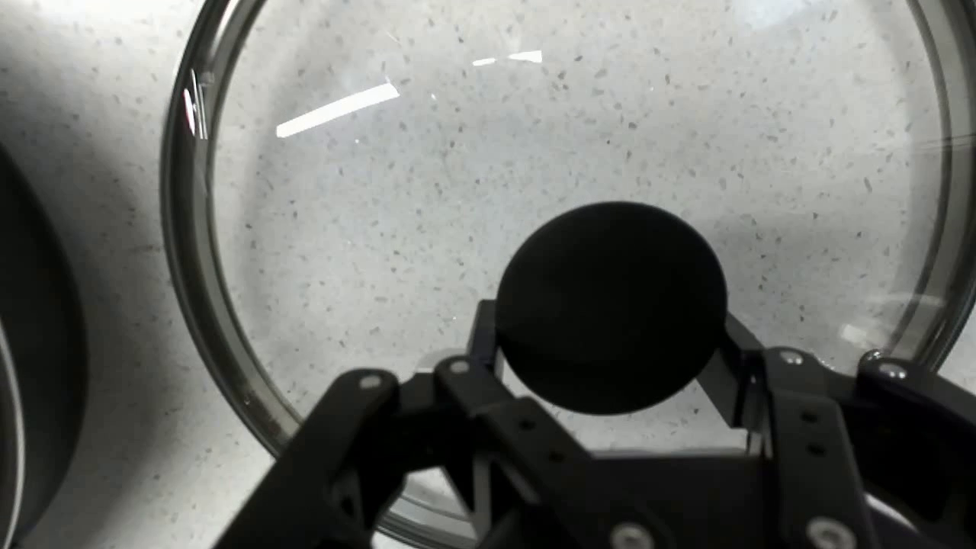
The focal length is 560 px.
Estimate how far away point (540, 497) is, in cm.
7.8
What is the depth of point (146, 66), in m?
0.201
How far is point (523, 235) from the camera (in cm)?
21.7
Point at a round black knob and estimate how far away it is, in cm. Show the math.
Pixel: (611, 303)
Edge pixels: (496, 308), (726, 308)
Size in pixels = 726 - 496 = 230 px
Physical size ≈ 5.9 cm
Depth = focal length × physical size / size in pixels = 560 × 5.9 / 230 = 14.4 cm
